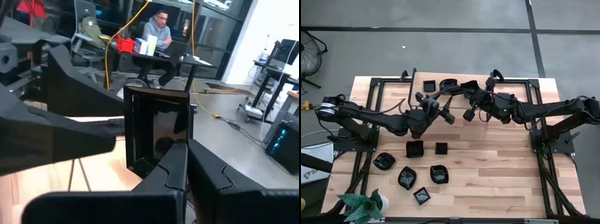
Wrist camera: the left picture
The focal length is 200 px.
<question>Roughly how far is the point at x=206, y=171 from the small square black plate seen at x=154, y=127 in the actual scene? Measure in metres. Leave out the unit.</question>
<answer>0.07</answer>
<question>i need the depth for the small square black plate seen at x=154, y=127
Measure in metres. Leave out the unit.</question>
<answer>0.14</answer>
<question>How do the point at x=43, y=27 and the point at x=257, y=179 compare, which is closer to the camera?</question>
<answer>point at x=257, y=179</answer>
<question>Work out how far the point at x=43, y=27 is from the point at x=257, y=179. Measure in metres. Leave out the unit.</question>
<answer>3.50</answer>
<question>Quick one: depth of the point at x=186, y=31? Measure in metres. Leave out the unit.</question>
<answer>3.95</answer>
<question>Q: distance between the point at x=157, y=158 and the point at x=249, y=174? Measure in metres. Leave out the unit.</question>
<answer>2.33</answer>
